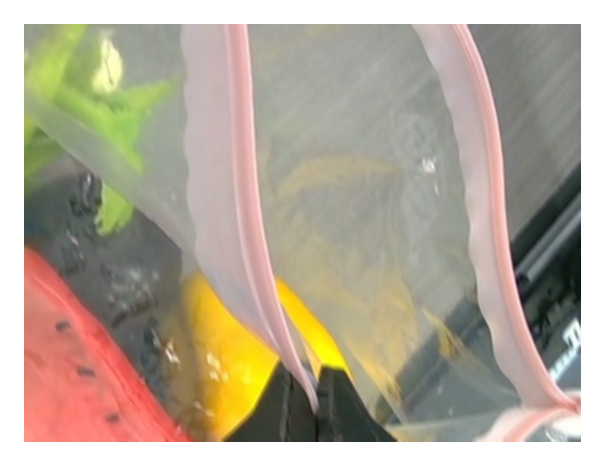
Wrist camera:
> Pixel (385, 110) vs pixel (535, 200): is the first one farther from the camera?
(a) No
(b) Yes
(a) No
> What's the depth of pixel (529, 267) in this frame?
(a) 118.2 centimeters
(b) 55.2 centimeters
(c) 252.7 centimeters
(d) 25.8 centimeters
(b) 55.2 centimeters
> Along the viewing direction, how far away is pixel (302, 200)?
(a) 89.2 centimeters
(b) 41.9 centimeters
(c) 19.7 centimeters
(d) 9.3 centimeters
(b) 41.9 centimeters
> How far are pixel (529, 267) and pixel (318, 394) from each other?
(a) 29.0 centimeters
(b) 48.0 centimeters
(b) 48.0 centimeters
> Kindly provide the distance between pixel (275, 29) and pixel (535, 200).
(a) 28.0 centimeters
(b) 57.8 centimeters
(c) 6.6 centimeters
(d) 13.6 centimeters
(a) 28.0 centimeters
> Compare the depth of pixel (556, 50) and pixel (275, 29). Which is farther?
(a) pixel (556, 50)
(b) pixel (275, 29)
(a) pixel (556, 50)
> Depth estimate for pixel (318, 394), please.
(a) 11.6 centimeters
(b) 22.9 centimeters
(a) 11.6 centimeters
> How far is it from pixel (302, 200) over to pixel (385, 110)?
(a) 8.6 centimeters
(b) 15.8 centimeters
(a) 8.6 centimeters
